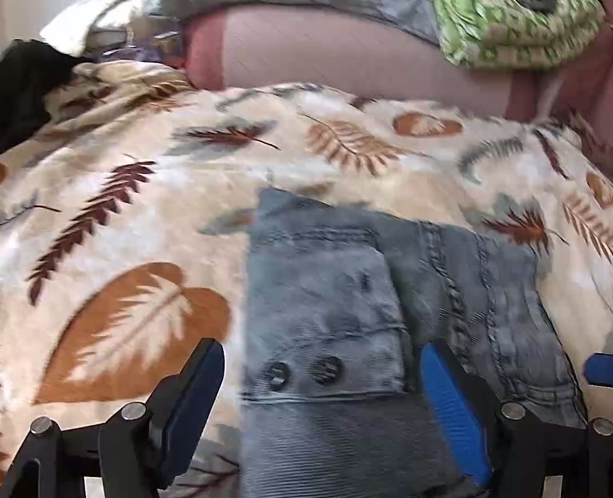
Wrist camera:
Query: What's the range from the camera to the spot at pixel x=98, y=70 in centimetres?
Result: approx. 55.1 cm
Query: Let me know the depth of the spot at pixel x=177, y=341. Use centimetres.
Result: approx. 20.9 cm
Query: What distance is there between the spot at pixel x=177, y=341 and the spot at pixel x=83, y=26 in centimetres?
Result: approx. 72.8 cm
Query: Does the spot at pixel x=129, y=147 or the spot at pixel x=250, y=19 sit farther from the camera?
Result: the spot at pixel x=250, y=19
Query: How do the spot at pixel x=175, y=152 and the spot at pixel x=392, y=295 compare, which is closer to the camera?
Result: the spot at pixel x=392, y=295
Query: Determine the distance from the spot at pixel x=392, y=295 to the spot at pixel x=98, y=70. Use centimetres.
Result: approx. 73.5 cm
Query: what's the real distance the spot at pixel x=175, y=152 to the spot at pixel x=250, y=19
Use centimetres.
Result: approx. 37.7 cm
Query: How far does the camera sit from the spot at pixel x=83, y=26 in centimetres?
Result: approx. 49.7 cm
